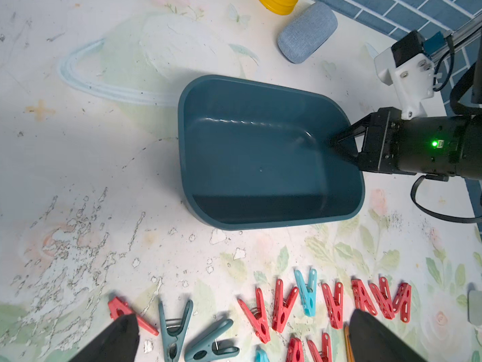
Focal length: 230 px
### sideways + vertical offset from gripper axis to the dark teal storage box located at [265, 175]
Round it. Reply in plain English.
The sideways and vertical offset from the gripper's axis to the dark teal storage box located at [265, 175] is 3 centimeters to the right and 5 centimeters down.

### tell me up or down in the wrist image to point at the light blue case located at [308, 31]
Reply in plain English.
To line up on the light blue case located at [308, 31], the camera view shows the gripper should go up.

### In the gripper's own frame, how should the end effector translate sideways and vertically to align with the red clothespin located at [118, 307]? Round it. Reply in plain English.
To line the gripper up with the red clothespin located at [118, 307] in its own frame, it should move 12 centimeters to the left and 11 centimeters down.

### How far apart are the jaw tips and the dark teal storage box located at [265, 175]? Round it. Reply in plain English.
The gap from the gripper tips to the dark teal storage box located at [265, 175] is around 24 centimeters.

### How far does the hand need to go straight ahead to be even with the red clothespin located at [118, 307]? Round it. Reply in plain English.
Ignoring sideways offset, the red clothespin located at [118, 307] is ahead of the fingertips along the tool axis by 8 centimeters.

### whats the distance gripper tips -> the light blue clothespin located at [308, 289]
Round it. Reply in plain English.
The Euclidean distance from the gripper fingertips to the light blue clothespin located at [308, 289] is 25 centimeters.

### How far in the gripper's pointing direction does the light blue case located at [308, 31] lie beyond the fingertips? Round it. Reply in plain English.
Moving straight along its axis, the tool tip reaches the level of the light blue case located at [308, 31] after 40 centimeters.

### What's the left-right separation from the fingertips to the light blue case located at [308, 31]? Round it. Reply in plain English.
The off-center distance of the light blue case located at [308, 31] from the gripper centerline is 11 centimeters to the right.

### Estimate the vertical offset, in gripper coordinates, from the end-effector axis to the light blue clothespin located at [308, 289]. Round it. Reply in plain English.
The TCP, moving up or down in the gripper frame to center on the light blue clothespin located at [308, 289], needs to go 17 centimeters down.

